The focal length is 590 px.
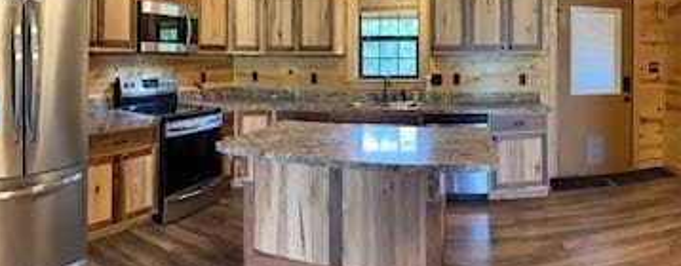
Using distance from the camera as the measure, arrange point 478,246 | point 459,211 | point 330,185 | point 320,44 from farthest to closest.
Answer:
point 320,44
point 459,211
point 478,246
point 330,185

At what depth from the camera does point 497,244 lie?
373cm

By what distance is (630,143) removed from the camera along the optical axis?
571 centimetres

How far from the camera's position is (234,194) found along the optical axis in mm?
5371

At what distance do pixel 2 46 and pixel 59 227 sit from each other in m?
1.00

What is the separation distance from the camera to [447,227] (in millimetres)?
4174

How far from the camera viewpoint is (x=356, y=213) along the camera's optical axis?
3.03 m

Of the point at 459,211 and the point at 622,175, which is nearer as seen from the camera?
the point at 459,211

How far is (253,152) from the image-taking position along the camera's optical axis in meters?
2.95

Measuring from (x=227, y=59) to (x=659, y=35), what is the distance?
14.6 feet

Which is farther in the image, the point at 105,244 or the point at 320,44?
the point at 320,44

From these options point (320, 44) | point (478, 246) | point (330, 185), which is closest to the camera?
point (330, 185)

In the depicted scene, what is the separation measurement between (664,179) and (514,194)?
5.64 feet

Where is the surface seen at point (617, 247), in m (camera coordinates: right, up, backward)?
(1.76, -0.74, -3.51)

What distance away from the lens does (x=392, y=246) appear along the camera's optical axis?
2970 millimetres

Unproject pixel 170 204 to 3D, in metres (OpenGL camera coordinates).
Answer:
(-1.19, -0.51, -4.52)

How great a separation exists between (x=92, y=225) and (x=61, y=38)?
51.2 inches

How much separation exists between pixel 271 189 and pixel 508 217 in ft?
6.52

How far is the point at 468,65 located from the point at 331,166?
316 centimetres

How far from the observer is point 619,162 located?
5.71 metres

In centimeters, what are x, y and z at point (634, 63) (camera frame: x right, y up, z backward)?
(302, 71, -560)

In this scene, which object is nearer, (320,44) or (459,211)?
(459,211)

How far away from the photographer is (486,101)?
535 centimetres
